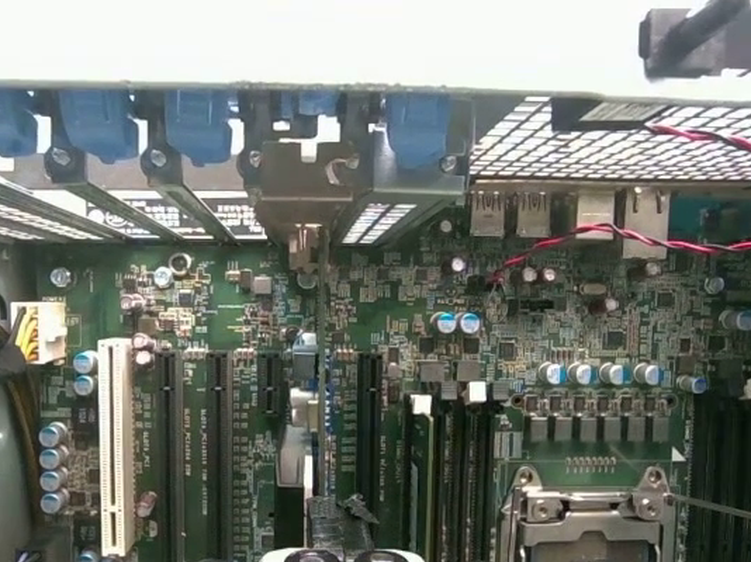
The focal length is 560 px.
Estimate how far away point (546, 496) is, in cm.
23.1
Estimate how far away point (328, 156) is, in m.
0.12
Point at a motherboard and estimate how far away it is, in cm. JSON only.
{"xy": [495, 408], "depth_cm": 21.8}
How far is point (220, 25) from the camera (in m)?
0.07
